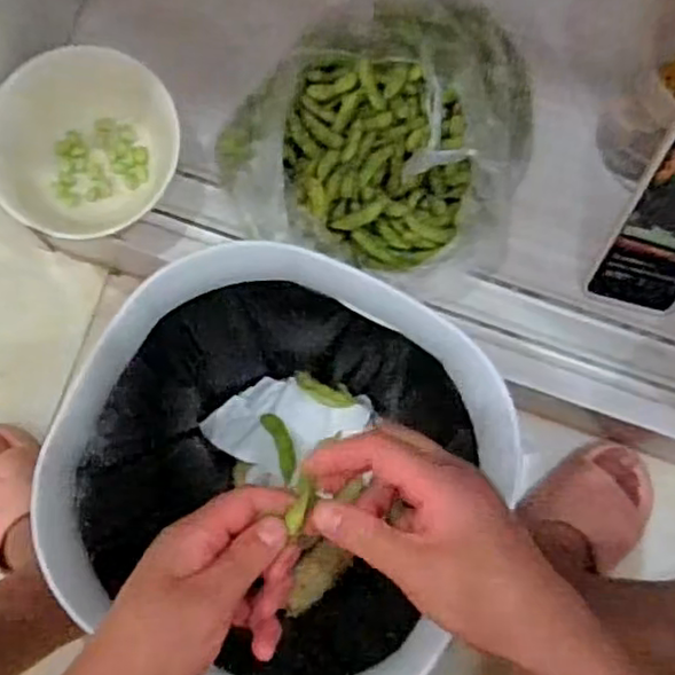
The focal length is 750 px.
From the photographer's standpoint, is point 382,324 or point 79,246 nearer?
point 382,324

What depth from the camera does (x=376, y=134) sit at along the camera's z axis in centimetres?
63.4

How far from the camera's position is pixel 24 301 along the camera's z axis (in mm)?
778

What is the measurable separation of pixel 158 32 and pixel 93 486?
0.427 meters

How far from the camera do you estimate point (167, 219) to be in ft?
2.154

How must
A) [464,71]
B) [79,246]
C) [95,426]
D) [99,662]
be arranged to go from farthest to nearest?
[79,246] > [464,71] > [95,426] > [99,662]

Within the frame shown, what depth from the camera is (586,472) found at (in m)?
0.695

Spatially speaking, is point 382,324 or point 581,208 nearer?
point 382,324

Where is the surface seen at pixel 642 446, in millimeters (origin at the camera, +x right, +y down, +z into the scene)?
(289, 108, 729)

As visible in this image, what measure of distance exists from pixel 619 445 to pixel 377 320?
1.222 feet

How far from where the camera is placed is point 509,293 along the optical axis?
0.649m

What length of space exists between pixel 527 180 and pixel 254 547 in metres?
0.473

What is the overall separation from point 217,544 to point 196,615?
0.112ft

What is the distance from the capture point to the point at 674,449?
71.5 cm

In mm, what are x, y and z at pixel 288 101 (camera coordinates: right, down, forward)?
(-40, -178, 606)

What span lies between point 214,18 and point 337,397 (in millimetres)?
363

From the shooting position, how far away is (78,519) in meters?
0.457

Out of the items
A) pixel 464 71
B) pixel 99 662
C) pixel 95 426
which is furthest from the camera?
pixel 464 71

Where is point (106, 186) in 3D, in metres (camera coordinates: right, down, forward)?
(-0.196, -0.124, 0.644)

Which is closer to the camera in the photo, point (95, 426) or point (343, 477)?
point (343, 477)

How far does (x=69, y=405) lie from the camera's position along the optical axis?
453 mm

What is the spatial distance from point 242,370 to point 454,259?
0.203 metres

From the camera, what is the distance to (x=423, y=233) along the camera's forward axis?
630mm
